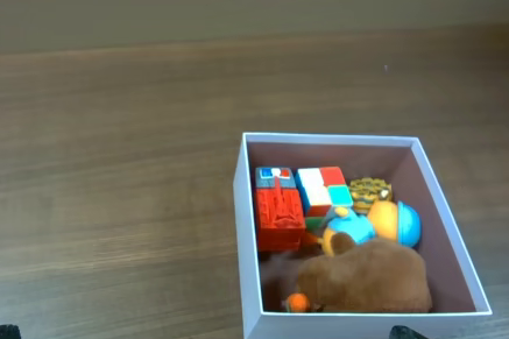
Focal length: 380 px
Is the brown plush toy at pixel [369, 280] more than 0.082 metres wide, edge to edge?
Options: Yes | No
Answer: No
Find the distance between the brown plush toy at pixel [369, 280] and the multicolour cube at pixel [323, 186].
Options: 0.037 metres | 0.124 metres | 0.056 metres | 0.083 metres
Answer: 0.124 metres
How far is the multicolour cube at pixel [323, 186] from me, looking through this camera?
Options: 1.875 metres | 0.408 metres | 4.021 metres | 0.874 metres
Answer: 0.408 metres
